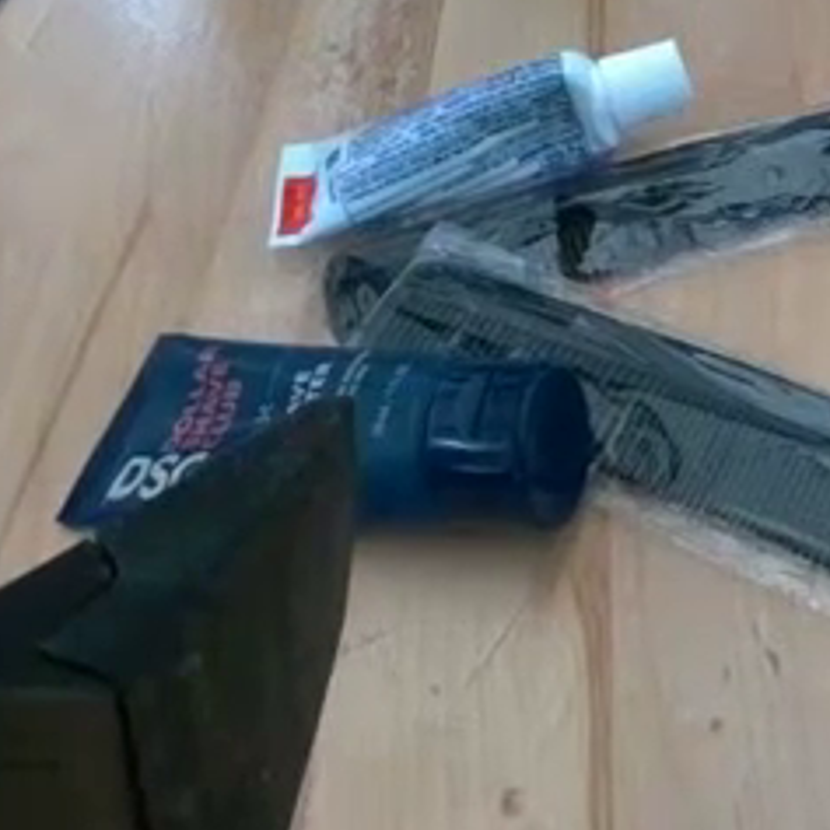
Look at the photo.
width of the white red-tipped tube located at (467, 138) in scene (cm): 2.6
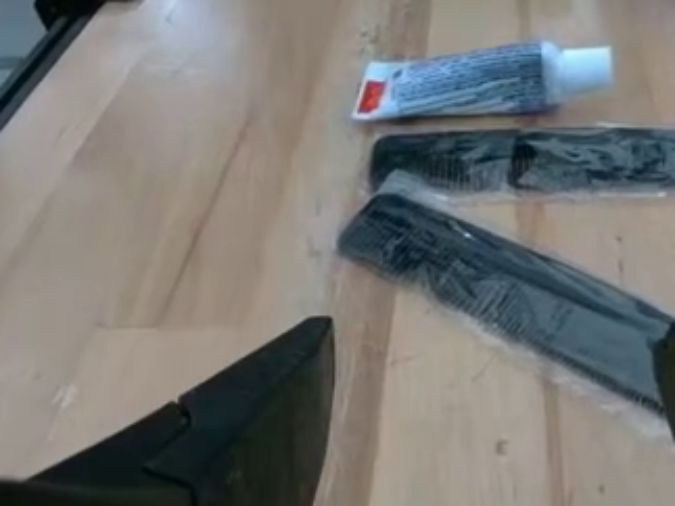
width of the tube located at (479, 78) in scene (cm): 2.4
